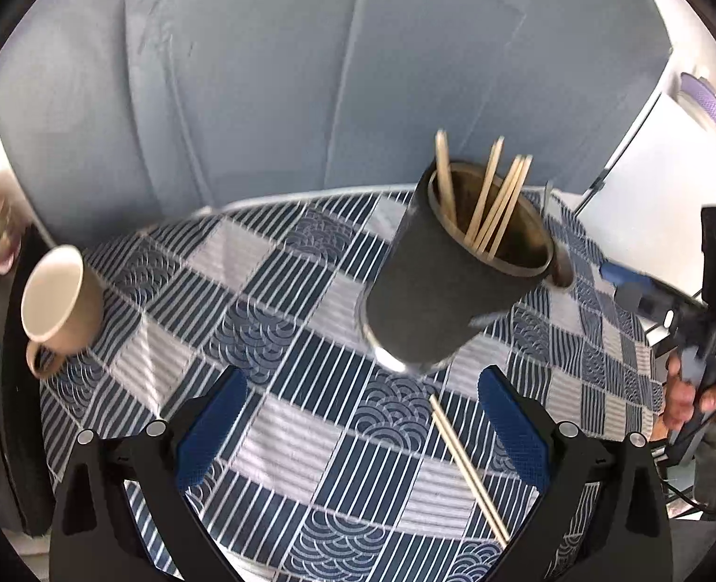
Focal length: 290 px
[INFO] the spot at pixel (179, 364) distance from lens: 23 centimeters.
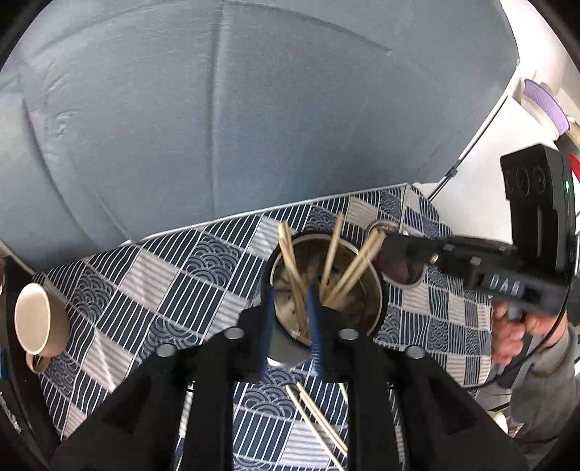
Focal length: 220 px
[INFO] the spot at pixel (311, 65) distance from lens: 19 centimeters.
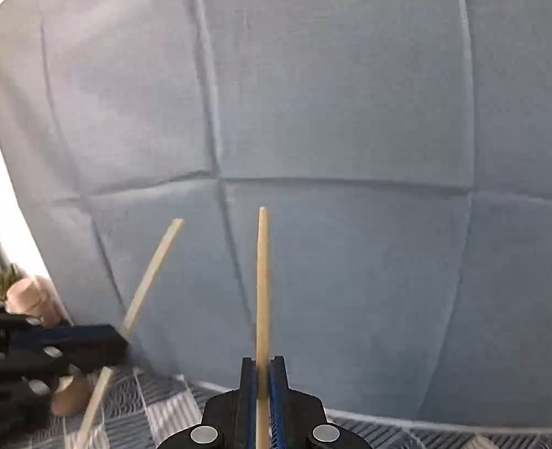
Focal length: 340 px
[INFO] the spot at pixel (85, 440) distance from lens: 36 centimeters.
